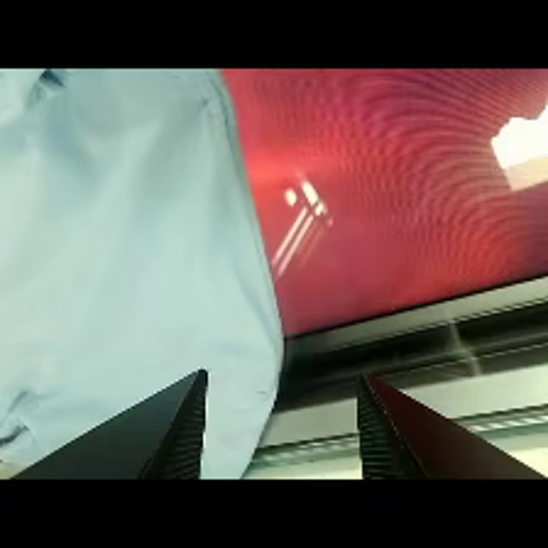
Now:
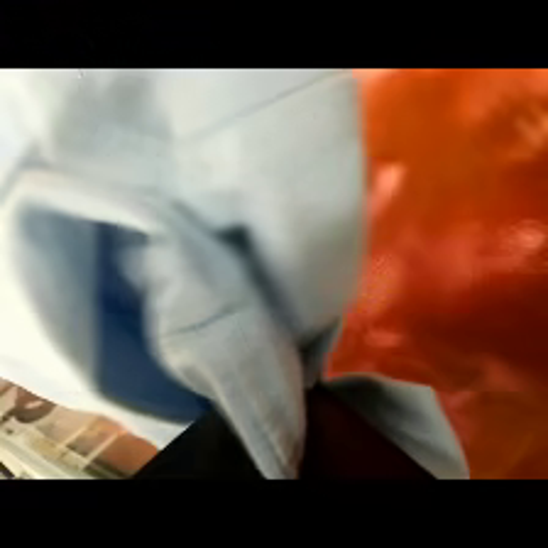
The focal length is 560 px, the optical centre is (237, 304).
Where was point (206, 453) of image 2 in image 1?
on the gripper
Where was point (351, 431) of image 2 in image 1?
on the gripper
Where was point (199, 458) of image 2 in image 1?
on the gripper
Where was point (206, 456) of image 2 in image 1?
on the gripper
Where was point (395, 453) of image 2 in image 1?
on the gripper
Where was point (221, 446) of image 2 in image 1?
on the gripper
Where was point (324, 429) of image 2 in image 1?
on the gripper
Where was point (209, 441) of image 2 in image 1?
on the gripper
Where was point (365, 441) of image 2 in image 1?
on the gripper
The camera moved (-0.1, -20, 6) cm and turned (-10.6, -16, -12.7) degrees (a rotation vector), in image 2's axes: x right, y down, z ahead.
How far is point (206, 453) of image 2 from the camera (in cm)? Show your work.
Match in image 1: it moves with the camera, so can't triangulate
Estimated depth: about 10.9 cm
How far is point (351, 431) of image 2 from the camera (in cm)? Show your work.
Match in image 1: it moves with the camera, so can't triangulate
Estimated depth: about 12.0 cm
